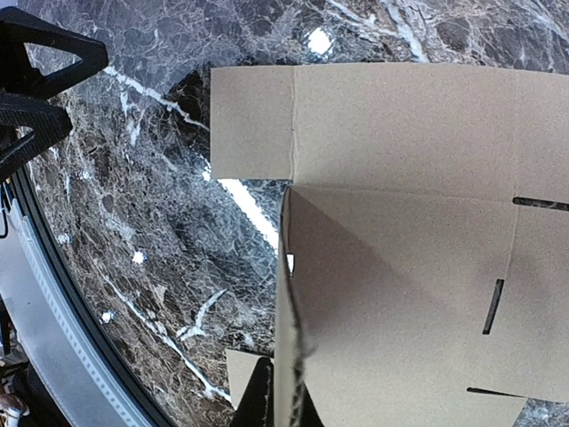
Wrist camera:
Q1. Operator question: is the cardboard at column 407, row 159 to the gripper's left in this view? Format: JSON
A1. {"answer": false}

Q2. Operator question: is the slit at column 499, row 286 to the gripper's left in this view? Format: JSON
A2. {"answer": false}

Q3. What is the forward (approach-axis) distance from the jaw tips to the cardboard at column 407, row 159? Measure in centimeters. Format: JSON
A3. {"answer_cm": 6}

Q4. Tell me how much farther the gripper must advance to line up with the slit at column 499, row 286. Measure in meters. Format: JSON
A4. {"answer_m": 0.03}

